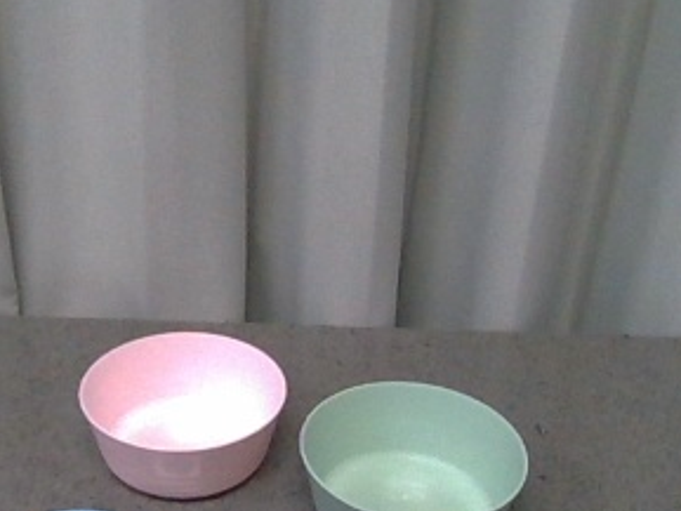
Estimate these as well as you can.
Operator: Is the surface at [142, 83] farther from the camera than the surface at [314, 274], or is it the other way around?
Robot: The more distant is the surface at [314, 274].
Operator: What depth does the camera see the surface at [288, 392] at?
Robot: Roughly 62.4 centimetres.
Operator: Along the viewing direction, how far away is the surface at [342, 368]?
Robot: That's 65.7 centimetres.
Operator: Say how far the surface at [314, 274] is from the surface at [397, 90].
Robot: Roughly 15.1 centimetres in a straight line.
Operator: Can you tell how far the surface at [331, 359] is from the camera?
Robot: The depth is 66.5 centimetres.
